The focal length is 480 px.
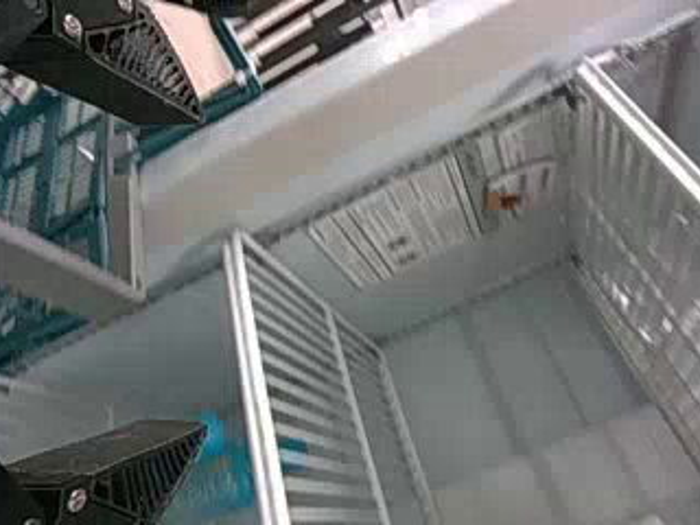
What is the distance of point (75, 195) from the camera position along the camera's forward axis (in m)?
0.367

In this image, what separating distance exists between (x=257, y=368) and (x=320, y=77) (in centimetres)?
20.2

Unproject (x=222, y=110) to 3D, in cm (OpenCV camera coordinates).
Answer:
(-9.5, -11.4, 35.8)

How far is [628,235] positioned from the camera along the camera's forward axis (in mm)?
374

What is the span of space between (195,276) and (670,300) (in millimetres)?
388

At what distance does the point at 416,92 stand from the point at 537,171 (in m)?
0.159

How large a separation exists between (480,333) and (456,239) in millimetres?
178

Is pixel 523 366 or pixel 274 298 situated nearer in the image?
pixel 274 298

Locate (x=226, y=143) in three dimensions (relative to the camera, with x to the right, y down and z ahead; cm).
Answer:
(-8.8, -8.5, 34.3)

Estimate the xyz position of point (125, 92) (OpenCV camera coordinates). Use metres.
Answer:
(-0.066, -0.050, 0.142)

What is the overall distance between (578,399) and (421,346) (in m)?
0.199

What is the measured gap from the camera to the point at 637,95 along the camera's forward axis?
380 mm

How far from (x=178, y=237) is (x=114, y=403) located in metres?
0.287

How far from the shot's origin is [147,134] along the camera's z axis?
36.7 centimetres

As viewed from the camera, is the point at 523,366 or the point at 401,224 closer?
the point at 401,224

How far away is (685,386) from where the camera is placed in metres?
0.406

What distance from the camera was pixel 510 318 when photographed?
60.0 centimetres

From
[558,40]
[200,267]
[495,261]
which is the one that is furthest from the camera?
[495,261]

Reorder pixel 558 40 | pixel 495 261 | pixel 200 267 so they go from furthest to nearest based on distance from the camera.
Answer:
pixel 495 261 → pixel 200 267 → pixel 558 40

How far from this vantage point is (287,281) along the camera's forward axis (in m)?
0.441

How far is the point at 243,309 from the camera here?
0.328m

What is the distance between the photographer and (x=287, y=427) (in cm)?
31.6

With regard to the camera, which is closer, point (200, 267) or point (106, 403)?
point (200, 267)
